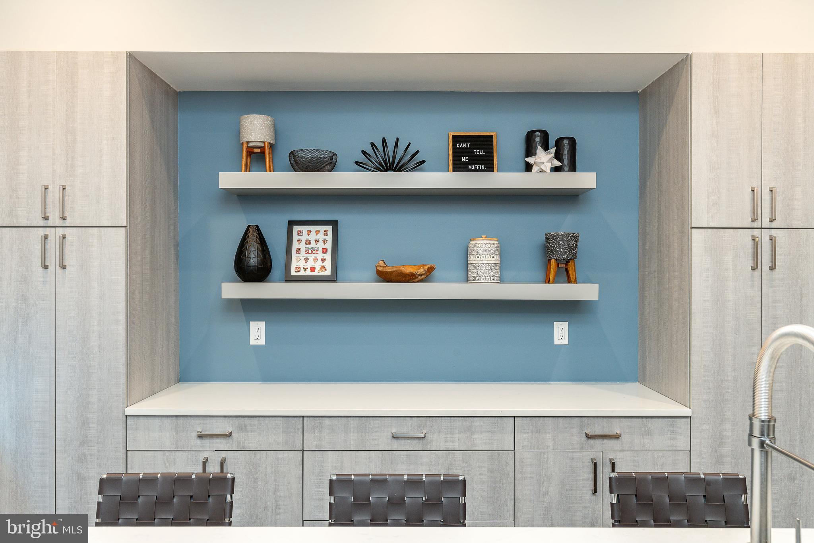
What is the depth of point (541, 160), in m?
3.06
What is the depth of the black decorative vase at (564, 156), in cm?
323.6
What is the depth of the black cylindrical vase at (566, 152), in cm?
323.6
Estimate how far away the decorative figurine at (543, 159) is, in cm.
313.6
